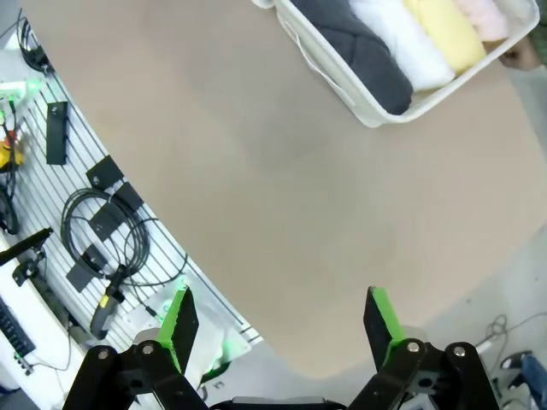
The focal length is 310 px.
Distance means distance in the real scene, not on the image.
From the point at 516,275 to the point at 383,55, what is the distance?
69.42 inches

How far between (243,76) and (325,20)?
154 millimetres

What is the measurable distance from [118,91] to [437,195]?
51.8 centimetres

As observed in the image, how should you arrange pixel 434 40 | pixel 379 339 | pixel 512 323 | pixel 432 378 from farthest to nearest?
pixel 512 323
pixel 434 40
pixel 379 339
pixel 432 378

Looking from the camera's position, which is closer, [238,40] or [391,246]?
[238,40]

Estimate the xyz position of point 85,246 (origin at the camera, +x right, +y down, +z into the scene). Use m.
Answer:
(-0.460, 0.081, 0.661)

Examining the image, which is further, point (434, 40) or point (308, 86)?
point (308, 86)

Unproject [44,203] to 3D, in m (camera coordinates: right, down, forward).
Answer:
(-0.588, -0.024, 0.641)

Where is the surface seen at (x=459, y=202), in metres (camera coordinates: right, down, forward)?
(0.289, -0.016, 0.426)

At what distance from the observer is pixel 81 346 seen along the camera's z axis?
70.5 cm

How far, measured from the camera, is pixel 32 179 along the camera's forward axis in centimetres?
62.7

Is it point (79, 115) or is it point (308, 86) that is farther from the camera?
point (79, 115)

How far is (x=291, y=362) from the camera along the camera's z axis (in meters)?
0.53

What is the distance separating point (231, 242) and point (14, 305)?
76.0 cm

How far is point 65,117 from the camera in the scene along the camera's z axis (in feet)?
1.89

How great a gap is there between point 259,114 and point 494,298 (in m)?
1.76

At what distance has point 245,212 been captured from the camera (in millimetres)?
456

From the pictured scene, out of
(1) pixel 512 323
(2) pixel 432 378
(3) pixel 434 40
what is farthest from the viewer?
(1) pixel 512 323

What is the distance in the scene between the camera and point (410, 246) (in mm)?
450

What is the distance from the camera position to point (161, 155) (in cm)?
44.3

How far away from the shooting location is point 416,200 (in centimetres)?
43.1

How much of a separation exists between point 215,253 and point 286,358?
0.777ft

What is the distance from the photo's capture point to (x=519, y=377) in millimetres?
1600
